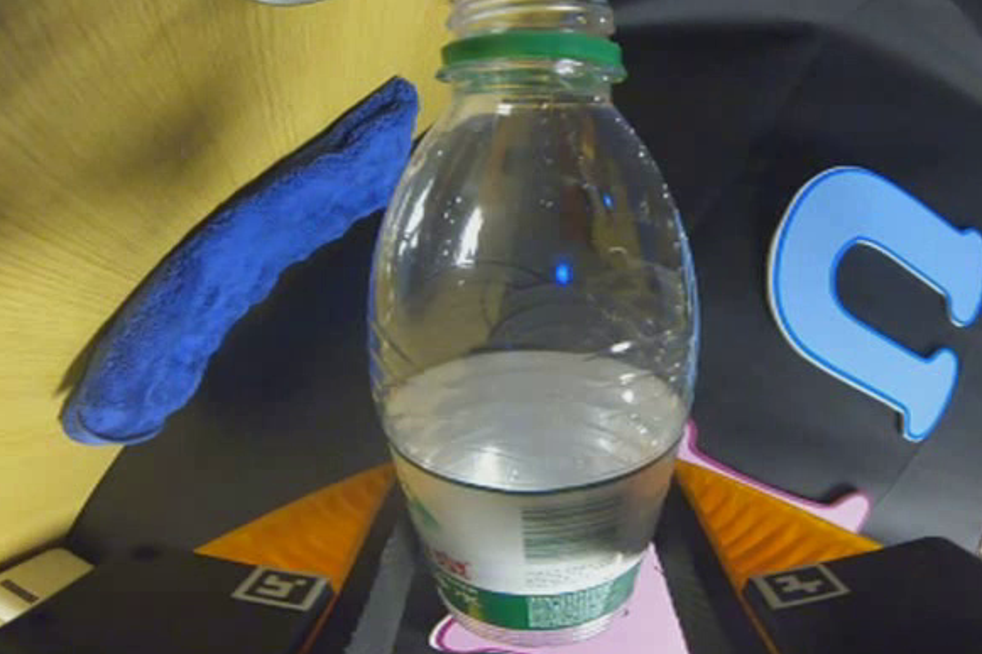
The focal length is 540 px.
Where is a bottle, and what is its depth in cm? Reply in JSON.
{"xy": [536, 284], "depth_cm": 8.7}
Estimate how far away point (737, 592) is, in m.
0.07
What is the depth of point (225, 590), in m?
0.07
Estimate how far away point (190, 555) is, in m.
0.07
